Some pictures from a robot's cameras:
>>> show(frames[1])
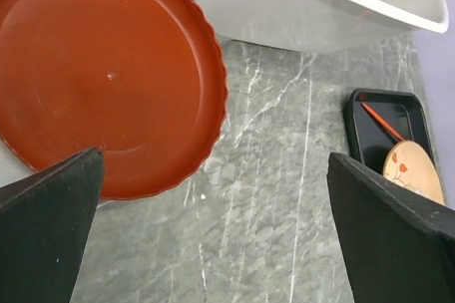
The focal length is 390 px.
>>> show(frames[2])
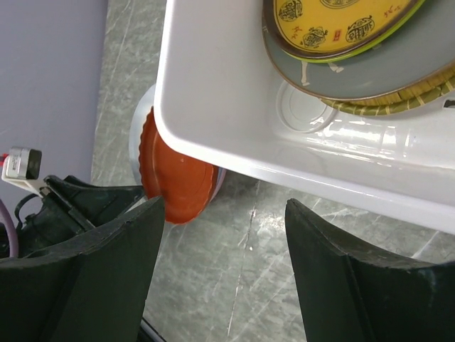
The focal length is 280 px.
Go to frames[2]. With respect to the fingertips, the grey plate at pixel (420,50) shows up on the right side of the frame.
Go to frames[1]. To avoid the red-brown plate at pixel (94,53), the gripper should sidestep right.
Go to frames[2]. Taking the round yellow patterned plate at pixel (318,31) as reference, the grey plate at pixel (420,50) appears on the right side in the photo.
